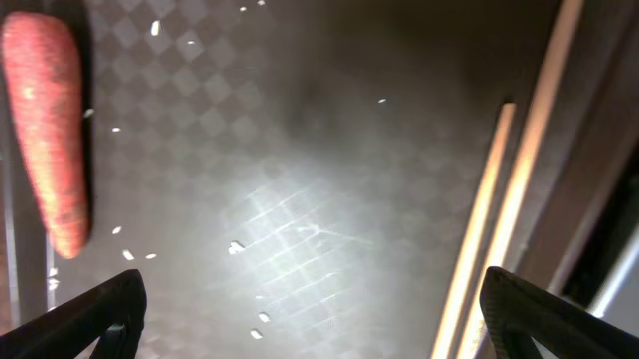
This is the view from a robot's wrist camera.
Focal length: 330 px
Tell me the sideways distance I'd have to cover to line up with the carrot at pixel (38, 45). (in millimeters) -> 130 mm left.
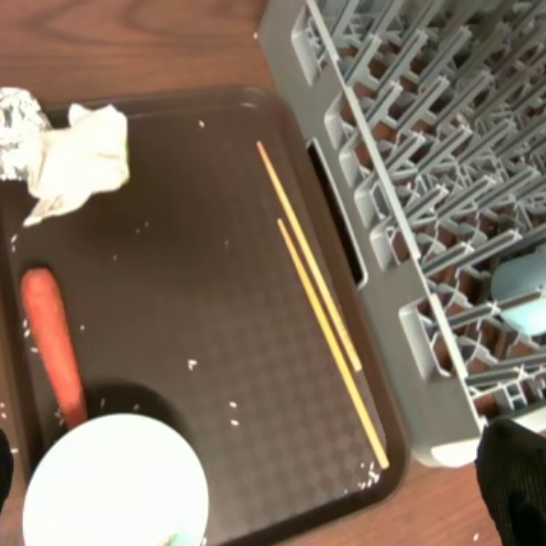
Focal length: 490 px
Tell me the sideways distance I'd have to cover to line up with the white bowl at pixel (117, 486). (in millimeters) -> 93 mm left.
